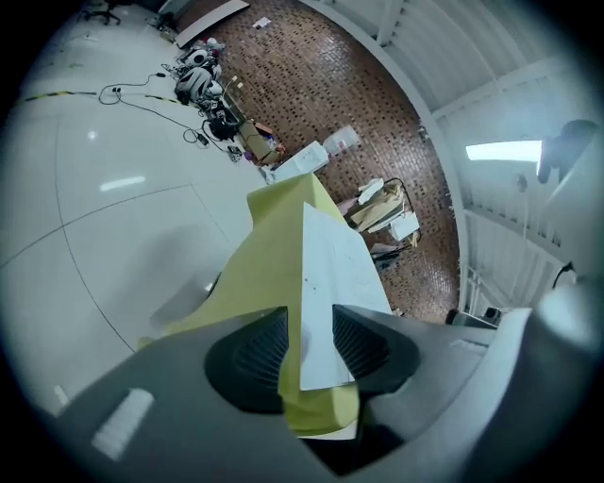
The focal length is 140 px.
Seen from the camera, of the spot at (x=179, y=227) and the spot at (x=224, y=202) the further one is the spot at (x=224, y=202).
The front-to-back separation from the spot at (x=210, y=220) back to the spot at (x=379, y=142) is 88 cm.
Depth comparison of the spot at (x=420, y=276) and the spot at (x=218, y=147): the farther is the spot at (x=420, y=276).
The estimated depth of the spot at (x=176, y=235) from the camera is 60 cm.
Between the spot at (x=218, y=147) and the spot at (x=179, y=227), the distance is 106 cm.
